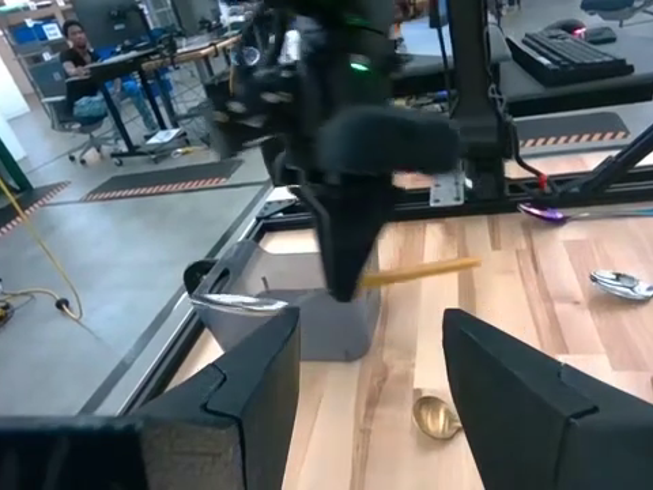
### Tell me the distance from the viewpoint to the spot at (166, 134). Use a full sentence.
The camera is separated from the spot at (166, 134) by 176.4 in.

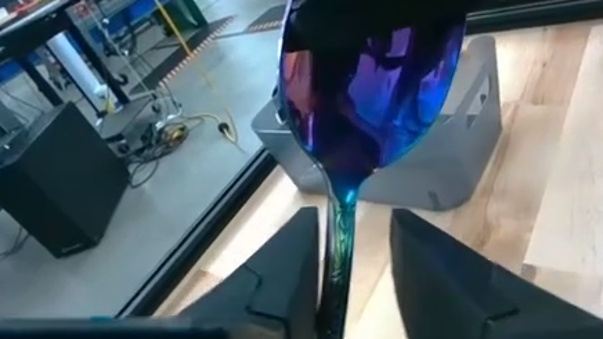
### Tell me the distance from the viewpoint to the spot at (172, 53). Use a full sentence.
The camera is separated from the spot at (172, 53) by 171.7 in.

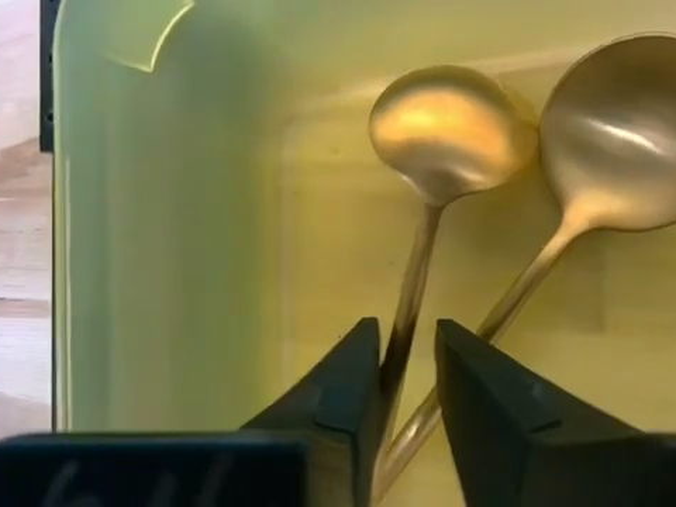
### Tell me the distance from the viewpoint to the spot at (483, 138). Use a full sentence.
The camera is separated from the spot at (483, 138) by 3.7 in.

